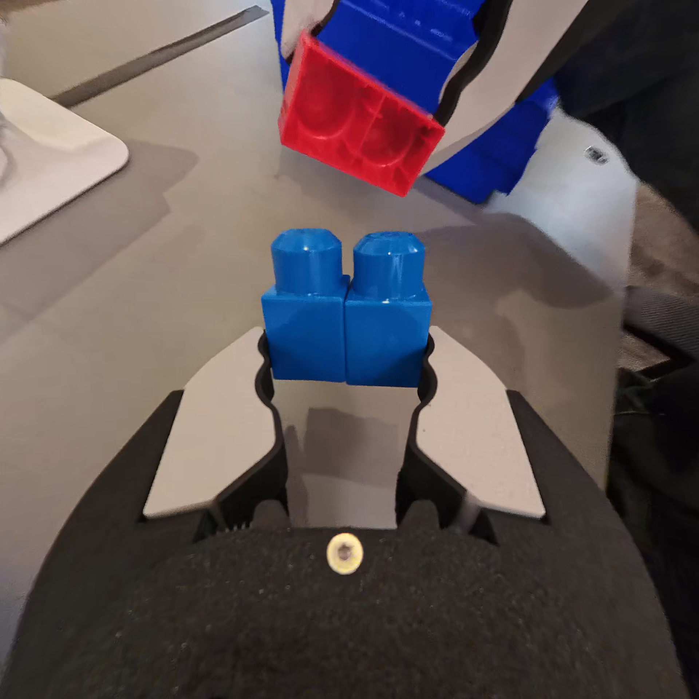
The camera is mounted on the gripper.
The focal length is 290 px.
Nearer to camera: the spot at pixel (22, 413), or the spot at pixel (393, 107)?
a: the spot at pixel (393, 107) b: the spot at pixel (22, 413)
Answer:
a: the spot at pixel (393, 107)
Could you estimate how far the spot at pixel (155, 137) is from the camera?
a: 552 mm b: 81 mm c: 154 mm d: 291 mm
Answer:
d: 291 mm
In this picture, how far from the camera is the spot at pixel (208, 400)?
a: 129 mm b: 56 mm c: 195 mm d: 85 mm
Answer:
d: 85 mm
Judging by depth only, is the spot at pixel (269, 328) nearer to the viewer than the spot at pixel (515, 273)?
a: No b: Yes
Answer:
b: Yes
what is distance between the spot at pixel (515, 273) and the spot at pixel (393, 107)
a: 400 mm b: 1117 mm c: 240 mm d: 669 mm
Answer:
c: 240 mm
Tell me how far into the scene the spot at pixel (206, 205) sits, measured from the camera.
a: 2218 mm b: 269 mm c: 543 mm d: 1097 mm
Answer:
b: 269 mm
